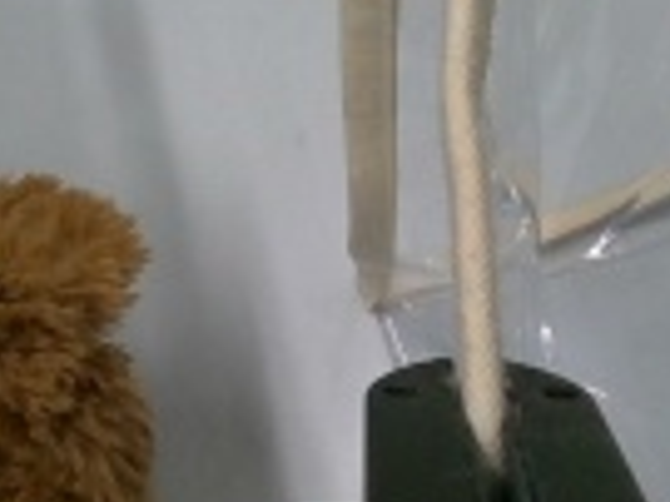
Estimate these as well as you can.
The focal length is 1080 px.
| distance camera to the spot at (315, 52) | 37 centimeters. |
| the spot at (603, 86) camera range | 35 centimeters. |
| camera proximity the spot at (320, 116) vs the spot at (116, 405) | The spot at (116, 405). |
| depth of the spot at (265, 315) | 32 centimeters. |
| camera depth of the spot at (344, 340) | 31 centimeters. |
